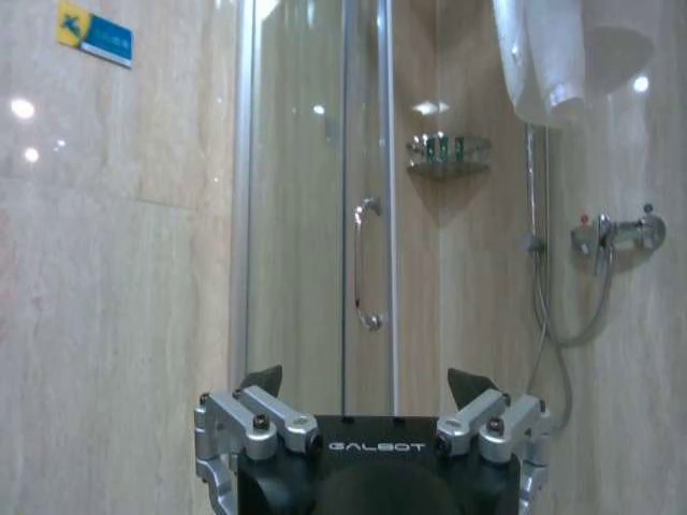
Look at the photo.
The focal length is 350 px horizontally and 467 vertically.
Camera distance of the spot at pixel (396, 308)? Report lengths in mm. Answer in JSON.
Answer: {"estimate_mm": 537}
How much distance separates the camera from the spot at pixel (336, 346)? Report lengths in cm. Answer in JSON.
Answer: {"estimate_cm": 57.5}
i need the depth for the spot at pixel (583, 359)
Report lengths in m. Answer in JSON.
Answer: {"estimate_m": 1.006}
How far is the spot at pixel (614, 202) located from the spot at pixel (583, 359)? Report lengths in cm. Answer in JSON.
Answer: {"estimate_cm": 34.7}
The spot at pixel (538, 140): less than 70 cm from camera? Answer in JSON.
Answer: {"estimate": false}
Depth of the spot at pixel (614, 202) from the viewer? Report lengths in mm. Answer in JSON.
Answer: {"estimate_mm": 991}
